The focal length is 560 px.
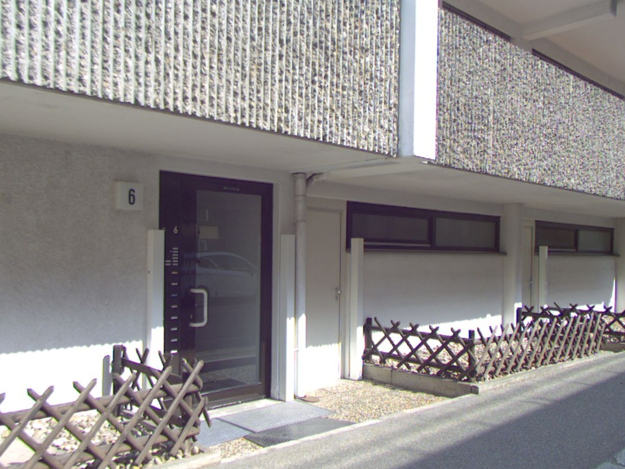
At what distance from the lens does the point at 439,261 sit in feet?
26.8

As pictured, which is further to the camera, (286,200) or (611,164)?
(611,164)

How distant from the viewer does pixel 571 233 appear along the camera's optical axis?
11.4 metres

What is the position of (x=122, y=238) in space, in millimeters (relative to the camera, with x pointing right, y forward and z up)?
(-1599, 4587, -32)

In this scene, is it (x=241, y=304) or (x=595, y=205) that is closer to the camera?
(x=241, y=304)

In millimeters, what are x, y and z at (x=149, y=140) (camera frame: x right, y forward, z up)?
(-1287, 4358, 718)

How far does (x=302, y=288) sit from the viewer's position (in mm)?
5834

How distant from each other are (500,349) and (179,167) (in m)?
5.06

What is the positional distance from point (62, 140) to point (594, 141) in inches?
247

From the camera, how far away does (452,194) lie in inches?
331

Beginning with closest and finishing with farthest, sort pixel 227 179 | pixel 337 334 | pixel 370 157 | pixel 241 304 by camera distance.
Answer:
pixel 370 157
pixel 227 179
pixel 241 304
pixel 337 334

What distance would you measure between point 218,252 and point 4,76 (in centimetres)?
414

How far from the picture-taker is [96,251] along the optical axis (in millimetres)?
4426

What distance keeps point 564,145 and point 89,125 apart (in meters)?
5.40

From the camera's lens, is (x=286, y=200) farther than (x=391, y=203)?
No

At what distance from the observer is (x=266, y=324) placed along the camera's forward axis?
19.1 feet

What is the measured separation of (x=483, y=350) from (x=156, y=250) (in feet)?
16.0

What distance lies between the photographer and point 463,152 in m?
5.39

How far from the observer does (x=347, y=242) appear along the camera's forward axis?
273 inches

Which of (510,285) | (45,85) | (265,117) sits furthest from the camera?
(510,285)

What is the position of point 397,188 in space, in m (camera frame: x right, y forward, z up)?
(1.11, 7.53, 0.58)

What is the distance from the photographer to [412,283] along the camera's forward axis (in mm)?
7690

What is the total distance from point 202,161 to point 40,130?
1535mm
